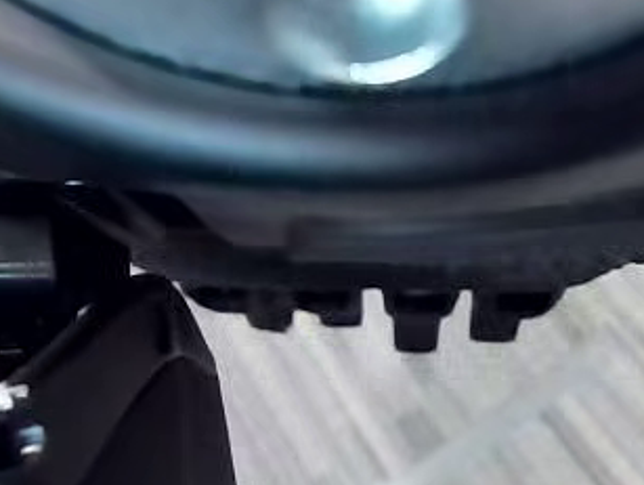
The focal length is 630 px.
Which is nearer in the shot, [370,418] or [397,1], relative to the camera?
[397,1]

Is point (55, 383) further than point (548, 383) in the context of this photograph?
No

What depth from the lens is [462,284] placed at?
0.079 m

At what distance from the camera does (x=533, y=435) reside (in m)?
0.561

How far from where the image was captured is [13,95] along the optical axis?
0.054m

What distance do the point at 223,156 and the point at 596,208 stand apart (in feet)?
0.121

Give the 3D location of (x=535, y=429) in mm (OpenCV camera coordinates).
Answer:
(197, 171, 563)

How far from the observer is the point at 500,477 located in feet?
1.812

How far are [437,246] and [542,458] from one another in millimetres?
551

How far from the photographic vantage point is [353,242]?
0.221ft

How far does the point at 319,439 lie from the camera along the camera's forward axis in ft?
2.035

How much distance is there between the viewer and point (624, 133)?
0.057 m

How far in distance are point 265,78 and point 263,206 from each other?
11 mm

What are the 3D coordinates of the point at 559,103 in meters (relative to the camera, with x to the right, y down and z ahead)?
(0.020, -0.011, 0.056)

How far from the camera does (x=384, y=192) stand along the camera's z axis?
0.059m

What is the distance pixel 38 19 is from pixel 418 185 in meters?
0.034

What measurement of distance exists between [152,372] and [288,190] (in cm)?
2.2

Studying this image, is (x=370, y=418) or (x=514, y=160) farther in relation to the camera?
(x=370, y=418)

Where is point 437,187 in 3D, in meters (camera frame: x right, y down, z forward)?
(0.010, -0.005, 0.059)

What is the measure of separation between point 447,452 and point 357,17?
0.576 m

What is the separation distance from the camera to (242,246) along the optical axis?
0.069 m
